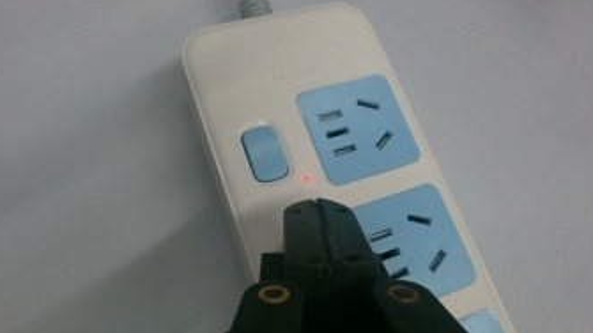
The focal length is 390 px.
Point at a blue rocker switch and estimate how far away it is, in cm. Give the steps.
Location: (264, 153)
Endpoints: (256, 128), (275, 180)
Apparent span = sqrt((275 - 256)**2 + (180 - 128)**2) = 55 px
Actual span ~ 1.8 cm
Depth = focal length * actual span / apparent span = 390 * 1.8 / 55 = 12.8 cm
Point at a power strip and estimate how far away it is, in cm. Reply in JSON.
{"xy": [277, 75], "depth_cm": 12.8}
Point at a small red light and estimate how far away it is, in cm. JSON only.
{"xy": [307, 179], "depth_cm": 11.9}
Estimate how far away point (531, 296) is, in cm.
15.3
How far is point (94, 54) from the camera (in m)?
0.153
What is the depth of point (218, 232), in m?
0.141
